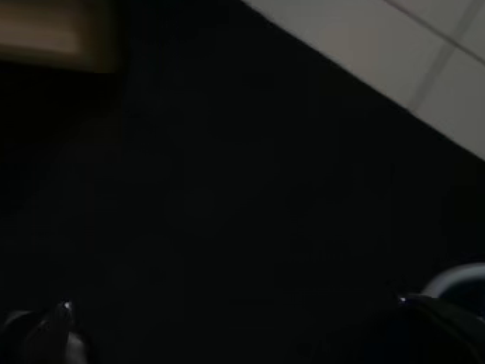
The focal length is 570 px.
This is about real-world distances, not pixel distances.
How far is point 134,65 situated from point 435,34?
392 millimetres

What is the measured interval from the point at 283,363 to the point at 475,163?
0.346 m

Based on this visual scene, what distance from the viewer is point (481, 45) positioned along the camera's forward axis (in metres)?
0.779

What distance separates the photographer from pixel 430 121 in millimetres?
743

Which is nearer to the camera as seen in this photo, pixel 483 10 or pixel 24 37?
pixel 24 37

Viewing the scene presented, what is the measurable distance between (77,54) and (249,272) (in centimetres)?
30.0

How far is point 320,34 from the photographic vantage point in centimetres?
74.5

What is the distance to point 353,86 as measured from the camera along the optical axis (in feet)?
2.396

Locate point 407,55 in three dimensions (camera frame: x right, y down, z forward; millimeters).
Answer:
(207, -160, 760)

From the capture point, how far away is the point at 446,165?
72.8 centimetres

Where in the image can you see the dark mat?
[198, 217]

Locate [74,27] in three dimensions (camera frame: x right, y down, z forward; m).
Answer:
(-0.165, -0.151, 0.549)

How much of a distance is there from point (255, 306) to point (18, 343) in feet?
1.869

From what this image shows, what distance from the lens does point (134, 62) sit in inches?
26.21

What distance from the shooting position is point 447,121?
29.38 inches

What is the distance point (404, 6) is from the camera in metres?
0.775
